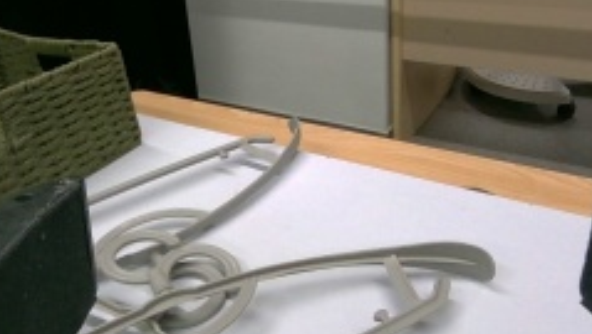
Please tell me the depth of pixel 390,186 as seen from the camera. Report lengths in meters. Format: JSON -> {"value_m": 0.50}
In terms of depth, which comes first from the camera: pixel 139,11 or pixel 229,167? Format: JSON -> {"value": "pixel 229,167"}
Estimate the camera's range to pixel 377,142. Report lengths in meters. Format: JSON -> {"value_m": 0.60}
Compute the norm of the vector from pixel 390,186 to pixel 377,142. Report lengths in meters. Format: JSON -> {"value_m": 0.11}
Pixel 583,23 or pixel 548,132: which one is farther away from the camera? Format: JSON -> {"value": "pixel 548,132"}
